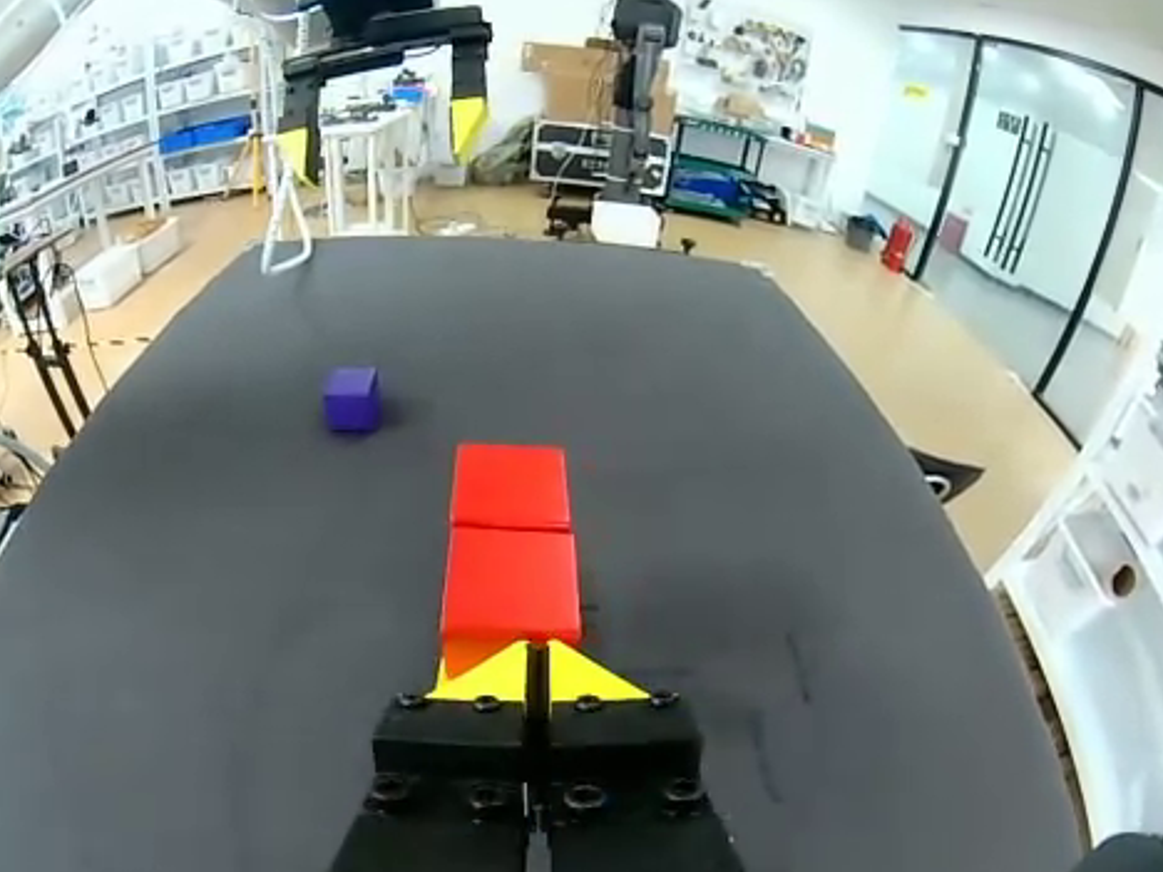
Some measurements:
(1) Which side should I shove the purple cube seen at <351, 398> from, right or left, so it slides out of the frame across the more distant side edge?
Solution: left
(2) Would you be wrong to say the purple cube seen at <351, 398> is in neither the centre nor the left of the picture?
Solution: yes
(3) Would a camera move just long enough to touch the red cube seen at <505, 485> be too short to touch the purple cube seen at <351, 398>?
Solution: yes
